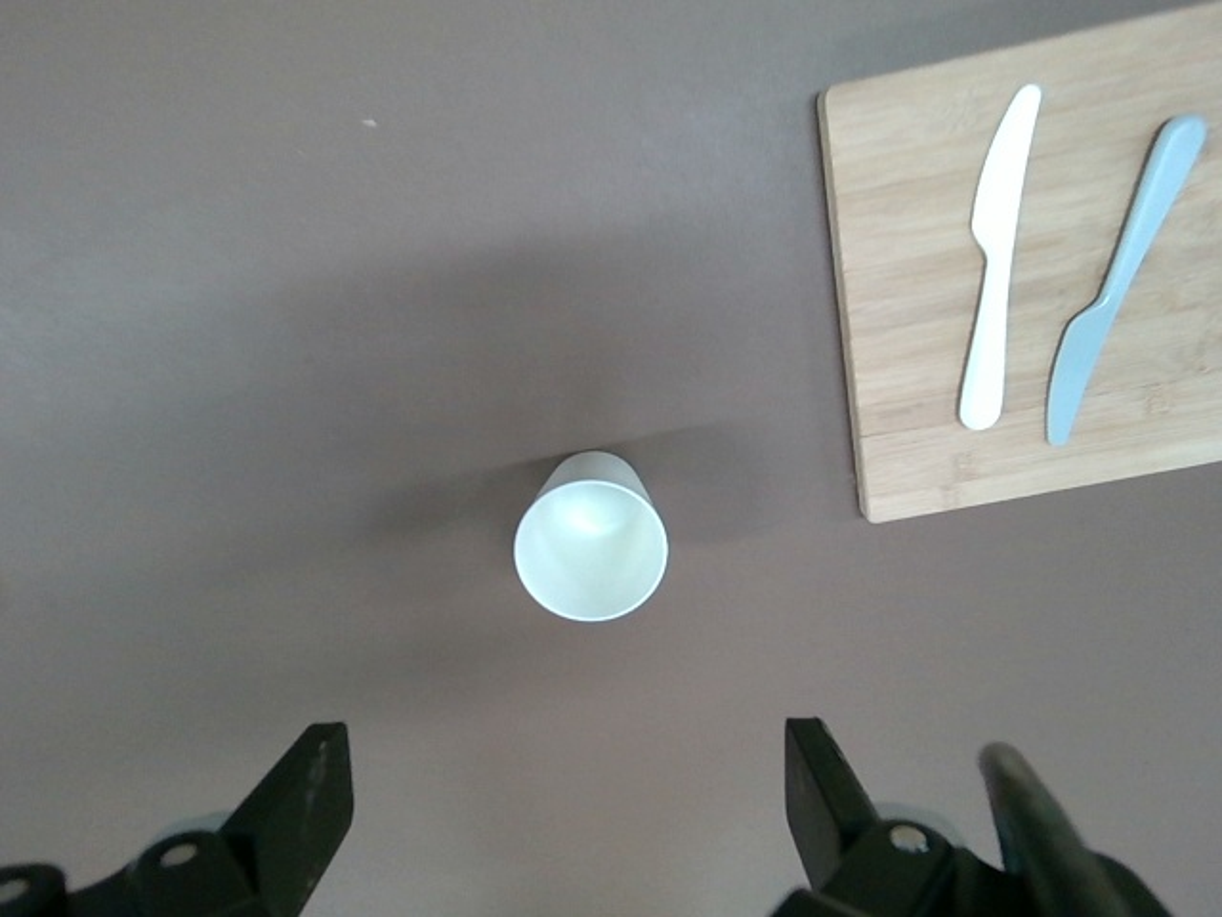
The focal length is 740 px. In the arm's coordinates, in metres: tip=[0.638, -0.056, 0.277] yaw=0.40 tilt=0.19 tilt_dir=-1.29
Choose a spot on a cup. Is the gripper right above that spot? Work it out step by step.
Cup: at (590, 537)
Spot straight below the gripper: (602, 419)
Error right in the image ≈ -0.008 m
Error up in the image ≈ -0.072 m
Image right, in the arm's axes = (cos(yaw), sin(yaw)) = (cos(0.40), sin(0.40)) = (0.921, 0.389)
Image up, in the arm's axes = (-sin(yaw), cos(yaw)) = (-0.389, 0.921)
Move = error right · image right + error up · image up = -0.008 · (0.921, 0.389) + (-0.072) · (-0.389, 0.921) = (0.021, -0.069) m
Target = tip + move = (0.638, -0.056) + (0.021, -0.069) = (0.659, -0.125) m
Distance to move = √(0.021² + (-0.069)²) = 0.072 m
Lined up (within 0.02 m)? 0.072 ≥ 0.02, so no
